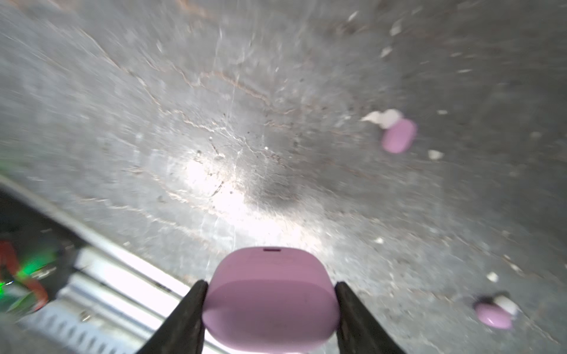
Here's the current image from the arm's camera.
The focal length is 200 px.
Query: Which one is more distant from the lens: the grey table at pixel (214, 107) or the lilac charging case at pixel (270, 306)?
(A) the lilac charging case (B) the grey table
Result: (B)
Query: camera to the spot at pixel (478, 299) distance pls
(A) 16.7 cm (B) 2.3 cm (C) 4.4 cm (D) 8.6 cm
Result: (A)
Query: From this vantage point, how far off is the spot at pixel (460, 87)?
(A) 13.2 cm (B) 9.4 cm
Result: (A)
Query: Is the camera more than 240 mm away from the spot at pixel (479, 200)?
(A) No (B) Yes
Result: (A)
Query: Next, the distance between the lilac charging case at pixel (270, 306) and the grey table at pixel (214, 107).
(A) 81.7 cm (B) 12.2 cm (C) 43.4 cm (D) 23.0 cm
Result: (B)
